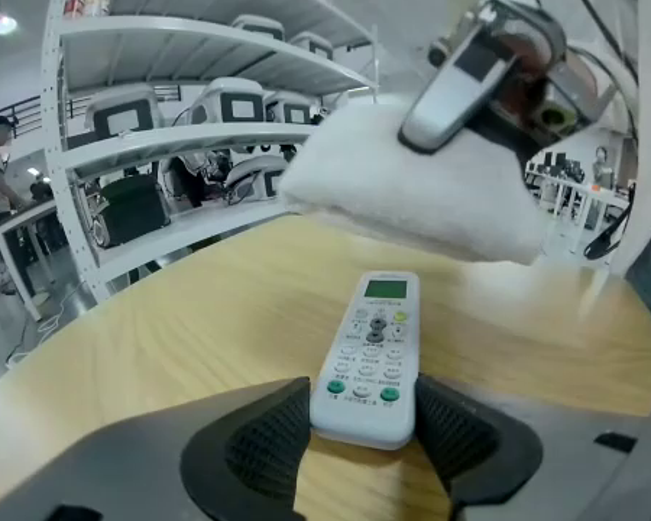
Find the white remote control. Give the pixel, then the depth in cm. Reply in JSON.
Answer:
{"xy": [368, 356], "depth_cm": 9.8}

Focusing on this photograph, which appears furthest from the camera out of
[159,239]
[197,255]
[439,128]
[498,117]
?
[159,239]

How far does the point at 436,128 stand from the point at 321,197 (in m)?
0.071

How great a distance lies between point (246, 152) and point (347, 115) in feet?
5.444

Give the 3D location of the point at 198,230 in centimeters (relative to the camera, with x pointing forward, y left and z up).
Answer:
(81.9, 49.8, 11.9)

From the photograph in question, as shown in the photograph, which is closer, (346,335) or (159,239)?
(346,335)

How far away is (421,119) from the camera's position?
0.098 m

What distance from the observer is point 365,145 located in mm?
112

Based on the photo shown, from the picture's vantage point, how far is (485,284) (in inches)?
6.90

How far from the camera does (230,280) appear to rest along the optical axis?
245mm

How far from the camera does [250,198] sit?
47.19 inches

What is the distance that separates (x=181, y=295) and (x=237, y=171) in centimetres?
117.4

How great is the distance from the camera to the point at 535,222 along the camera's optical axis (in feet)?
0.273

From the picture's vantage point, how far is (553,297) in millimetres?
139

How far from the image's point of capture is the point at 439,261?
8.88 inches

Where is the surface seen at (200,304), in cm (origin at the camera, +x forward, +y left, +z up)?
(20.9, 12.8, -4.3)

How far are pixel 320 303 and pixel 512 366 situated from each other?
0.153 meters

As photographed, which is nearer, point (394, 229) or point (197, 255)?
point (394, 229)
